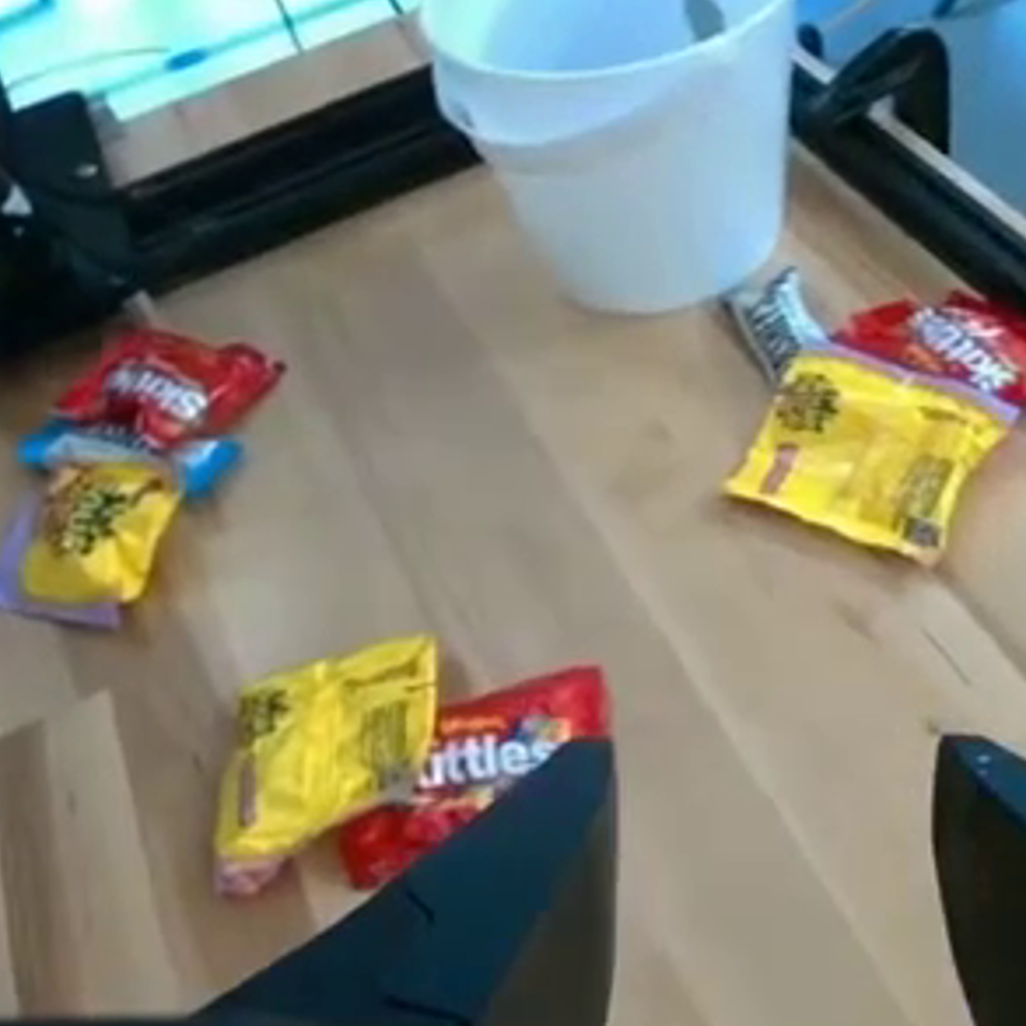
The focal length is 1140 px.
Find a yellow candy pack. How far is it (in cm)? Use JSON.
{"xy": [337, 723], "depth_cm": 35.7}
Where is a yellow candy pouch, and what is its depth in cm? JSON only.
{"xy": [113, 502], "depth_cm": 42.3}
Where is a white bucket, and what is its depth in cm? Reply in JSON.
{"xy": [572, 92], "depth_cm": 38.8}
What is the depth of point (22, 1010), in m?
0.330
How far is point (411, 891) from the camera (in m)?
0.072
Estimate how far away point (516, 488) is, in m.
0.430
